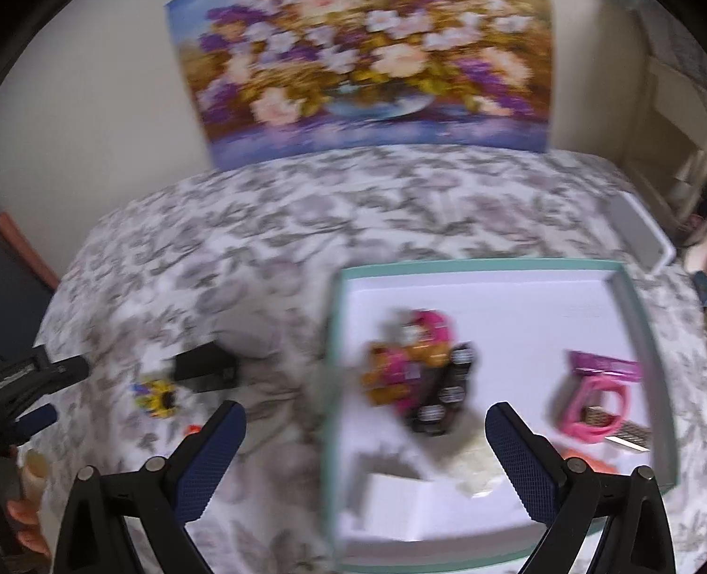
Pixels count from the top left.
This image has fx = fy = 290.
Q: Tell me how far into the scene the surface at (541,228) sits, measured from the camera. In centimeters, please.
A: 27.8 centimeters
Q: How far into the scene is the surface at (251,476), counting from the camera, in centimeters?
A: 18.1 centimeters
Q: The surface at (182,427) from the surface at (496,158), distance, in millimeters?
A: 521 millimeters
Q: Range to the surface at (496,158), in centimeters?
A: 37.0 centimeters
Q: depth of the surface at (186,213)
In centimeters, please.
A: 42.4 centimeters
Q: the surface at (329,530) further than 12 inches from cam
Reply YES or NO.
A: NO
